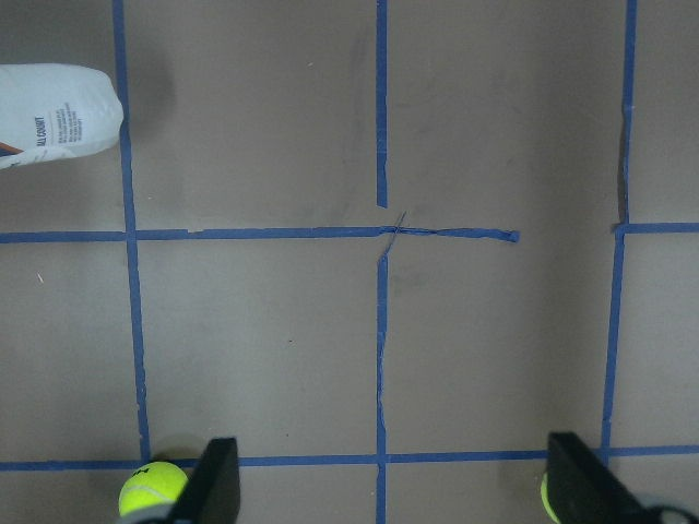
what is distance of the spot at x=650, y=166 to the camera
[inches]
19.5 in
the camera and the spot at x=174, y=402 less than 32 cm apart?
no
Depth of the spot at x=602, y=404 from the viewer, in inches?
20.8 in
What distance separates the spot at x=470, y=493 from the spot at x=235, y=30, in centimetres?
52.0 cm
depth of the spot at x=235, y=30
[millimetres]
466 mm
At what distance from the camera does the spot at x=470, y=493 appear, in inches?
21.2 in
